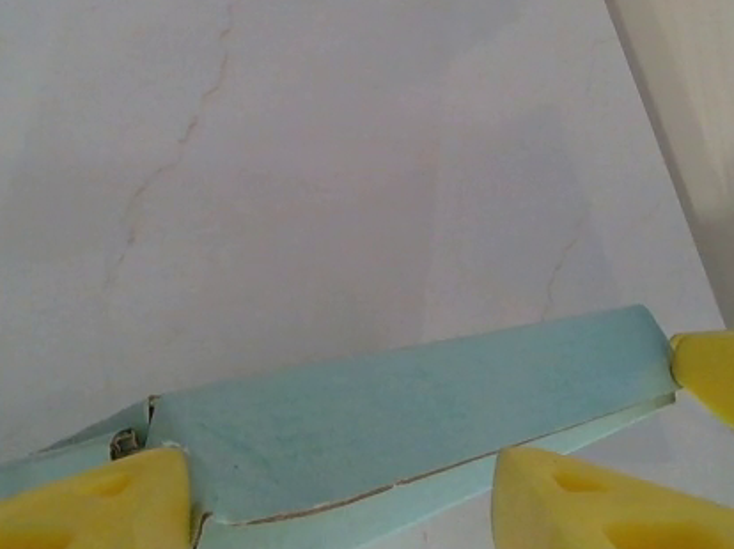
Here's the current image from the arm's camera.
Which lies at the greater depth: pixel (332, 312) or pixel (672, 521)? -> pixel (332, 312)
Q: distance between pixel (279, 324) and pixel (284, 427) in cm? Leave out the unit. -> 17.3
Need depth of pixel (376, 482) from the camera. [cm] Leave out the unit. -> 13.8
the depth at pixel (470, 71) in cm? Leave out the unit. -> 46.9
What's the depth to pixel (284, 427) in cm? Leave out the unit. -> 13.1
Order pixel (144, 316) and pixel (279, 324) by distance to the camera: which is closest? -> pixel (144, 316)
